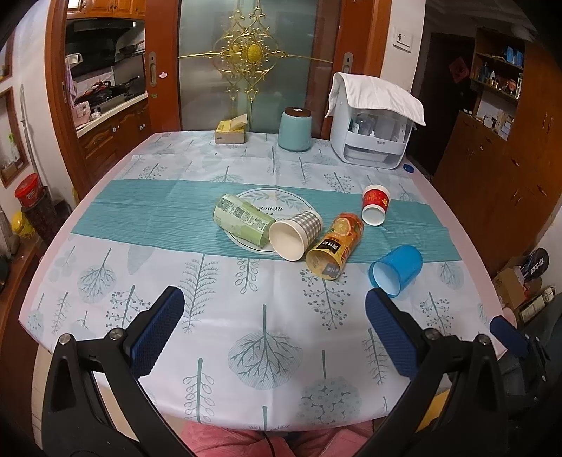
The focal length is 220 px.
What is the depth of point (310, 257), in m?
0.351
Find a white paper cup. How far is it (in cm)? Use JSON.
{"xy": [293, 235], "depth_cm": 35.7}
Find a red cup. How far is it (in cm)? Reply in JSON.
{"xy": [375, 195], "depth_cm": 45.4}
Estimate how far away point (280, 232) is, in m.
0.369
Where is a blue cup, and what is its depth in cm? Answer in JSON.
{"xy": [391, 273], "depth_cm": 32.2}
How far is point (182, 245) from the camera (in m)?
0.381
